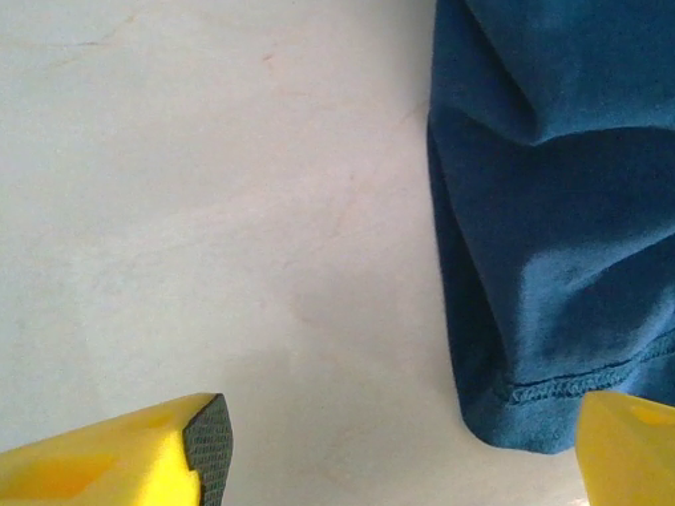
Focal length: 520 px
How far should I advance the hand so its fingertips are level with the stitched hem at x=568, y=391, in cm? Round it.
3

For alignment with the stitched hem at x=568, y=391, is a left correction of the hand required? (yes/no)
no

